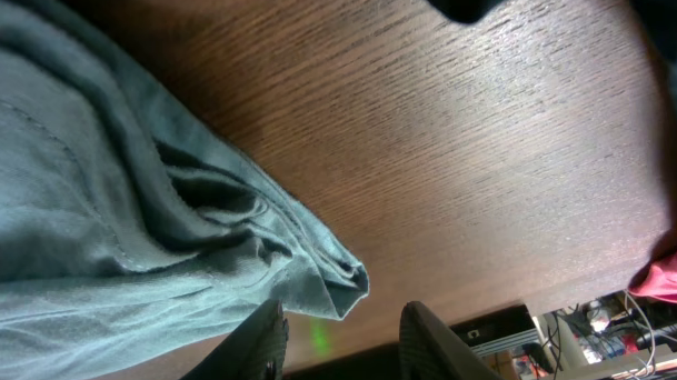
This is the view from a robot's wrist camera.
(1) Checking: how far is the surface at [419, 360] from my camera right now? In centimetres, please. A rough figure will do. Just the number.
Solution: 8
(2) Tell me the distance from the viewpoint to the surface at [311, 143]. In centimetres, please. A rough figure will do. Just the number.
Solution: 11
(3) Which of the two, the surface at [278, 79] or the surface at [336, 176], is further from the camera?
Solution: surface at [336, 176]
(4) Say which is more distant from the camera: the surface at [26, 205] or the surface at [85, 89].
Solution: surface at [26, 205]
